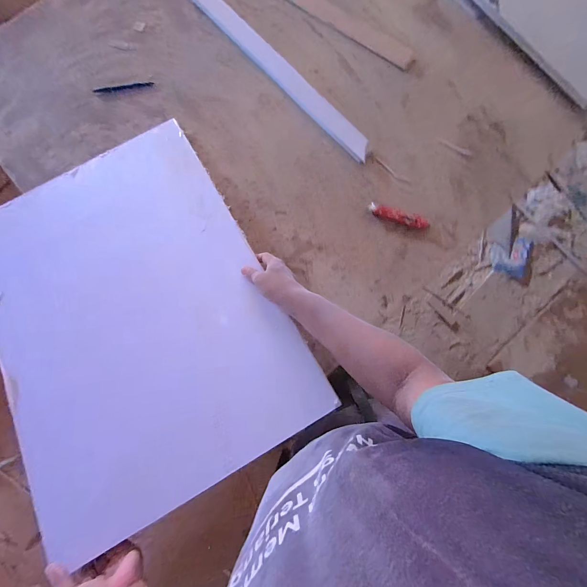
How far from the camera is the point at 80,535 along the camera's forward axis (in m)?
0.478

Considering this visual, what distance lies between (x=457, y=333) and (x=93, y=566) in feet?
4.922

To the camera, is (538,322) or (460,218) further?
(538,322)

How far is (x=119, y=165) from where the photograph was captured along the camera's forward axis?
2.174 ft

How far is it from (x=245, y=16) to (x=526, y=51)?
785 mm

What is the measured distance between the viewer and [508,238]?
1489 millimetres

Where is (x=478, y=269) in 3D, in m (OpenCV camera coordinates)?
(0.973, -0.127, 1.493)

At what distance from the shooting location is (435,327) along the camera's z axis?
1.412 metres

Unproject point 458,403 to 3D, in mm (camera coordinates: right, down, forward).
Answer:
(155, 103, 267)

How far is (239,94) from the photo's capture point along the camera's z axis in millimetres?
750

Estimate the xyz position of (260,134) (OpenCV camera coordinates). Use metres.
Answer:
(-0.085, -0.406, 0.724)

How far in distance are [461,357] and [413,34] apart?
1.284m

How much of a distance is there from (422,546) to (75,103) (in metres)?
1.077

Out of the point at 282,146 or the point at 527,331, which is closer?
the point at 282,146

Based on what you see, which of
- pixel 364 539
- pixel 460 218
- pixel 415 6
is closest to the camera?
pixel 364 539

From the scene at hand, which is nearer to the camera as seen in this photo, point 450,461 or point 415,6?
point 450,461

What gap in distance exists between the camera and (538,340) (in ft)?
4.529

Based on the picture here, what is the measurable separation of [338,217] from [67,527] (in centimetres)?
78.3

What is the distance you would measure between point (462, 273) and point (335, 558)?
1558 millimetres

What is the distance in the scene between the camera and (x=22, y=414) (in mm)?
526

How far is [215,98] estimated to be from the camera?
2.460 ft

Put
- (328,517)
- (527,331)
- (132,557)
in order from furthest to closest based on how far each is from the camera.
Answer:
(527,331), (132,557), (328,517)

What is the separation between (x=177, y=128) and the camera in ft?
2.245
